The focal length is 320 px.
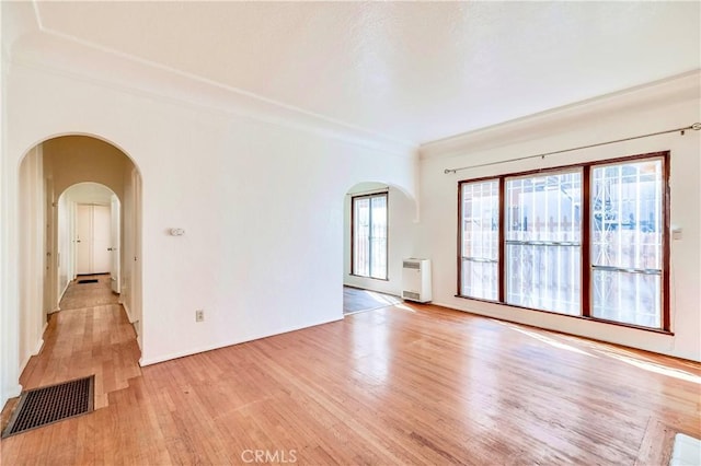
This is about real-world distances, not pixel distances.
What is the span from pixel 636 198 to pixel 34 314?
7078 millimetres

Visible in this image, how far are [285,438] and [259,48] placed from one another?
9.76 ft

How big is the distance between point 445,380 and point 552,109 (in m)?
3.55

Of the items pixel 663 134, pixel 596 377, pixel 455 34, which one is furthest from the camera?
pixel 663 134

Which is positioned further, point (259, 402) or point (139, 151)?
point (139, 151)

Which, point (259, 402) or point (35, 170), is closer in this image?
point (259, 402)

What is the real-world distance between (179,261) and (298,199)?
169 centimetres

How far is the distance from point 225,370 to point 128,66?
9.77 feet

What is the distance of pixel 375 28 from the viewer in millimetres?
2424

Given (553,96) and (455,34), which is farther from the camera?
(553,96)

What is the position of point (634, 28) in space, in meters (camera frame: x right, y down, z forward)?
(2.18, -1.57, 2.45)

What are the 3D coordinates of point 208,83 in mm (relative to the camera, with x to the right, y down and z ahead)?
(-1447, -1525, 3250)

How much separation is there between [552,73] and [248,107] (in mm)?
3273

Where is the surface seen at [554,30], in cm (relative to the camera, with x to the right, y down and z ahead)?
(156, -155, 244)

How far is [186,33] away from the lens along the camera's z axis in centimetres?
246

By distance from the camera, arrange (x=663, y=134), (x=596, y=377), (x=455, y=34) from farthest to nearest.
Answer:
(x=663, y=134), (x=596, y=377), (x=455, y=34)

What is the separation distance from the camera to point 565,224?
14.3ft

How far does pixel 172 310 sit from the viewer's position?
134 inches

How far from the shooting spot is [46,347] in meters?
3.65

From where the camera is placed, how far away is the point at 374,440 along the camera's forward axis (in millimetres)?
2094

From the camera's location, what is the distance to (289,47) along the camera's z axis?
104 inches

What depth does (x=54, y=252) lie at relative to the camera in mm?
5055

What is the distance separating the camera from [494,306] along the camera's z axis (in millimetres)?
5102
